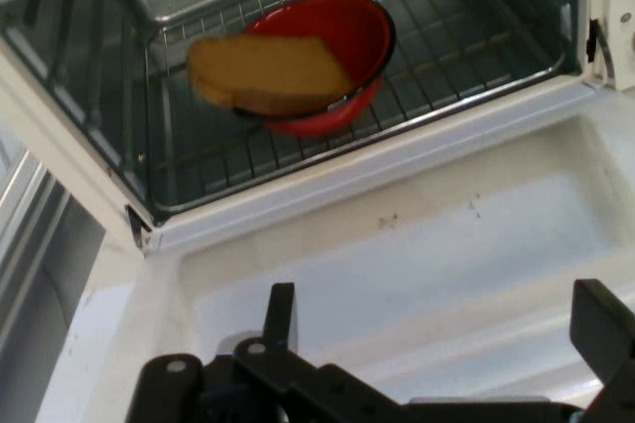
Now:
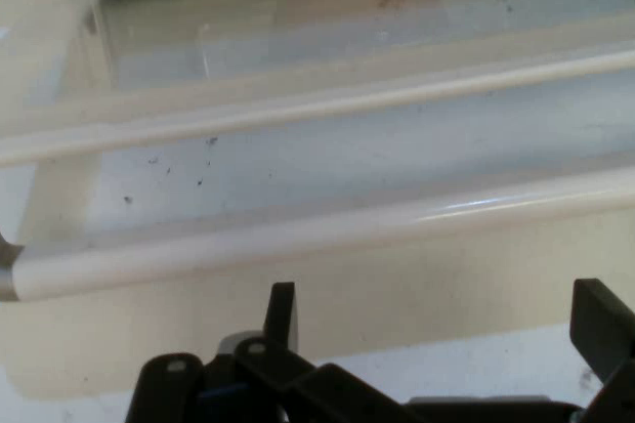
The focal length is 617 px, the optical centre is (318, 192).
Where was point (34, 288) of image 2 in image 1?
out of view
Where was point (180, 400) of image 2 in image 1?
on the gripper
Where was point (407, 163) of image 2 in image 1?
[416, 361]
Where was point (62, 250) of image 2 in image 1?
out of view
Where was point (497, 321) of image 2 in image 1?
out of view
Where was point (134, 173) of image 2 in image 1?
hidden
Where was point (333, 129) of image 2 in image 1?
[357, 339]
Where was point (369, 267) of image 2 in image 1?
out of view
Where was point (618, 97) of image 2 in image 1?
[571, 282]
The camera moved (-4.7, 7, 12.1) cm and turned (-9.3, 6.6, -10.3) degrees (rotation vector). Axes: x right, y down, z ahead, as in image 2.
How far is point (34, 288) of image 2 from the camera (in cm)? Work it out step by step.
Match in image 1: out of view, so can't triangulate
Depth ≈ 21.3 cm
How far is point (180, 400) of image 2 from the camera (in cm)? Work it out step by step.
Match in image 1: it moves with the camera, so can't triangulate
Depth ≈ 11.0 cm
